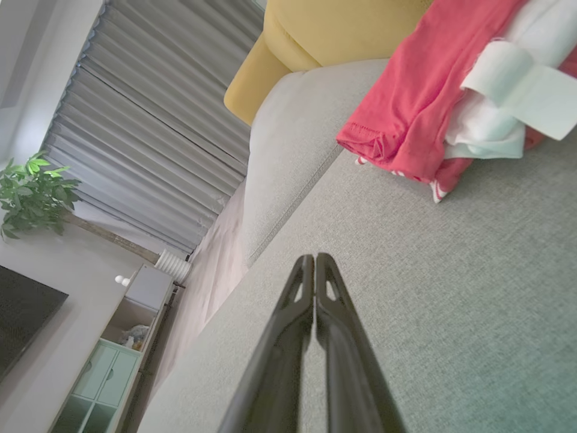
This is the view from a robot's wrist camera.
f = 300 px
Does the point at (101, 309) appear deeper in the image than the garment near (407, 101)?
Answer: yes
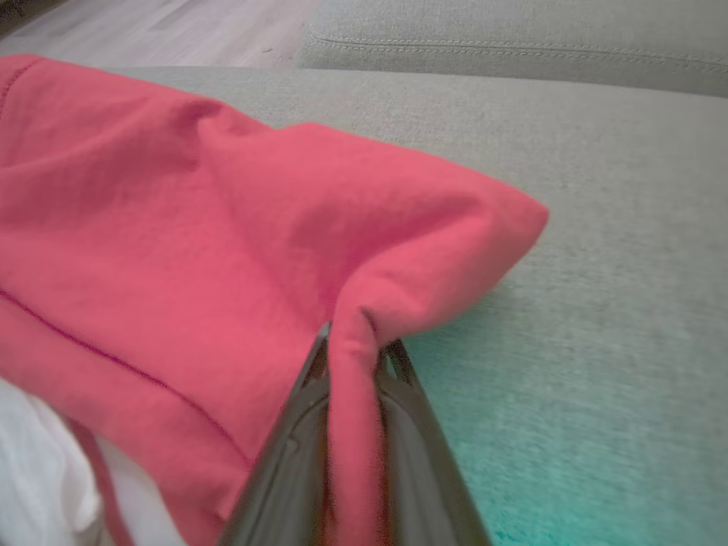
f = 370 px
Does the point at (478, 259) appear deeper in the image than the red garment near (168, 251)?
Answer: no
